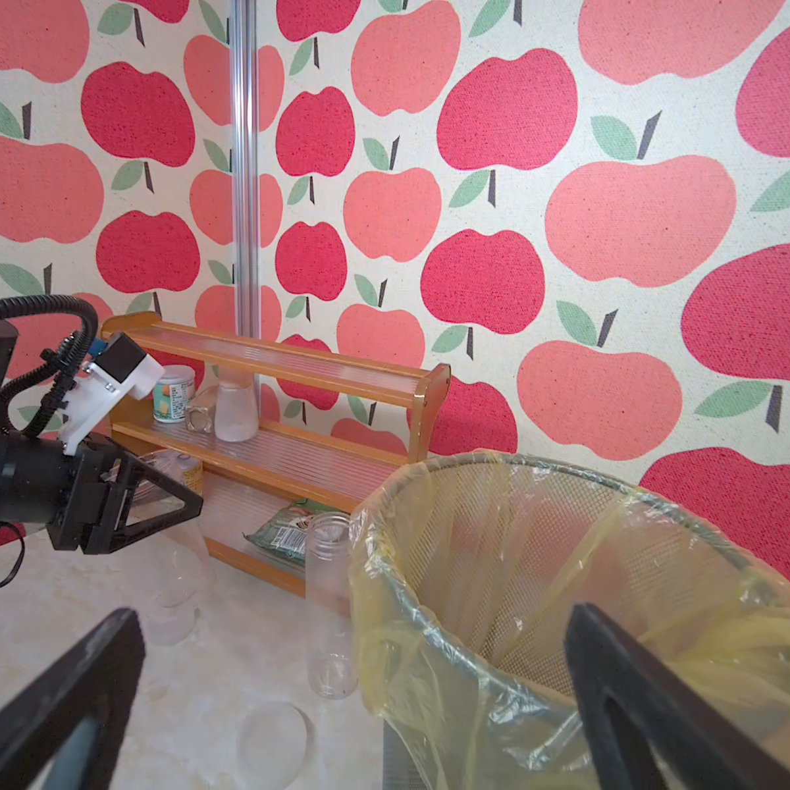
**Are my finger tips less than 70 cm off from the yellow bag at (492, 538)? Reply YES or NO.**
YES.

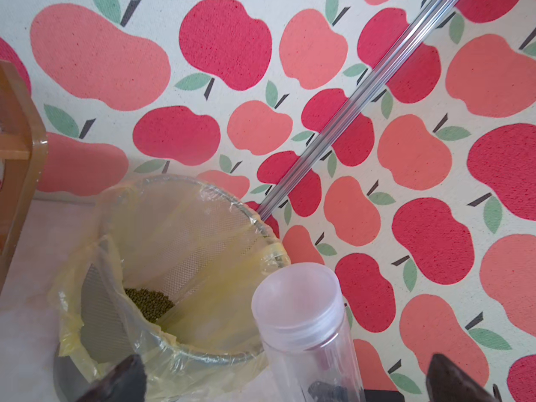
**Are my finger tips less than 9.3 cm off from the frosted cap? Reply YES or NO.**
YES.

